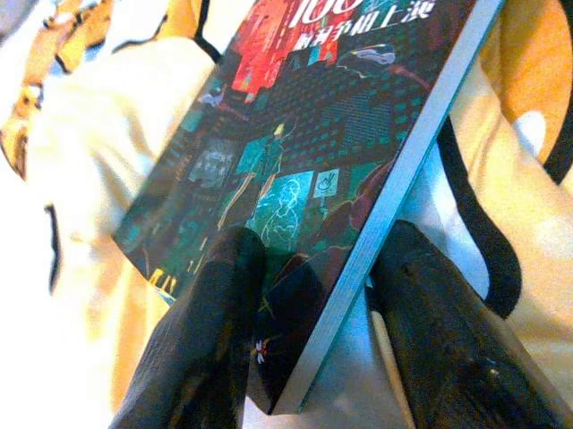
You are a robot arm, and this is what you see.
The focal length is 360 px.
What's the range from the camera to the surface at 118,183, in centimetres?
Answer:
18.1 cm
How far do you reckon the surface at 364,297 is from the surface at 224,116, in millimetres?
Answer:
116 mm
